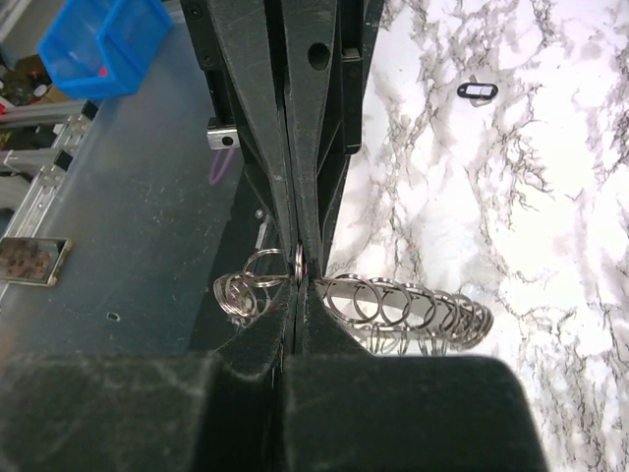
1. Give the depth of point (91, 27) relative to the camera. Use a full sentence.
The depth of point (91, 27) is 30.5 inches.
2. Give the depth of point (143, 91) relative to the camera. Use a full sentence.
The depth of point (143, 91) is 28.6 inches.
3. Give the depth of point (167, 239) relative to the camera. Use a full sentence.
The depth of point (167, 239) is 21.6 inches.
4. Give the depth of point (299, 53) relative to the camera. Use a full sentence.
The depth of point (299, 53) is 5.4 inches.
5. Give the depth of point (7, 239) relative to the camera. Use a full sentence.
The depth of point (7, 239) is 25.5 inches.
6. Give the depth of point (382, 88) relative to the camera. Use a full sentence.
The depth of point (382, 88) is 21.1 inches.
